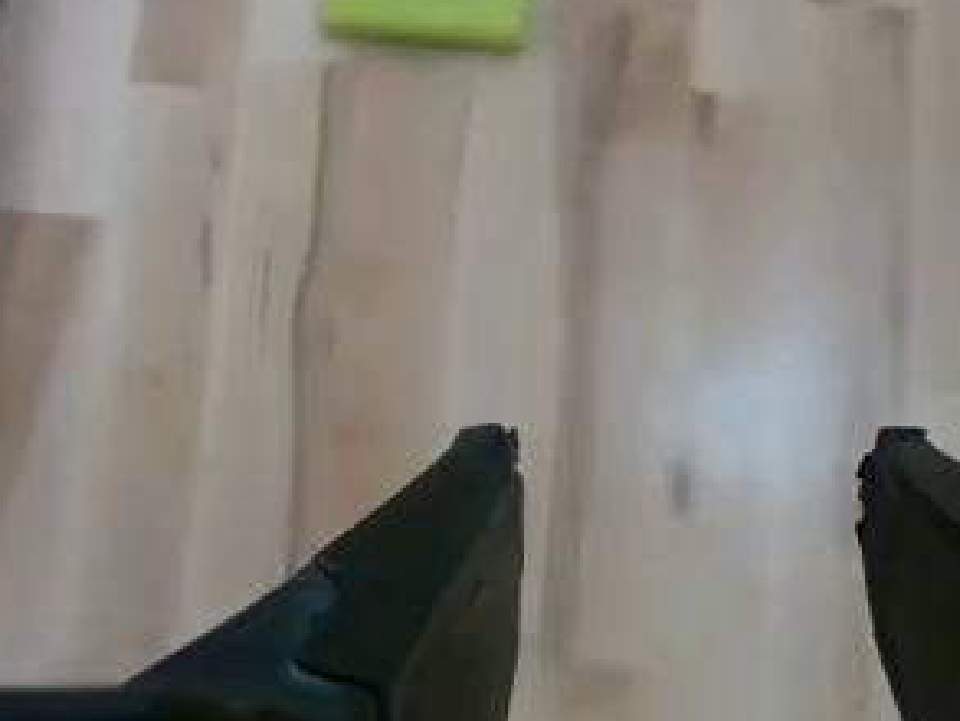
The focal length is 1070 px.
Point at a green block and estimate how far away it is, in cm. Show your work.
Pixel: (381, 4)
Edges: (322, 2), (524, 16)
Apparent size = sqrt((524 - 322)^2 + (16 - 2)^2) = 202 px
True size: about 7.7 cm
Depth = focal length * true size / apparent size = 1070 * 7.7 / 202 = 40.8 cm
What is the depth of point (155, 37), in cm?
41.1
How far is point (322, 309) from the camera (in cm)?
40.0
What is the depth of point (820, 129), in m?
0.425
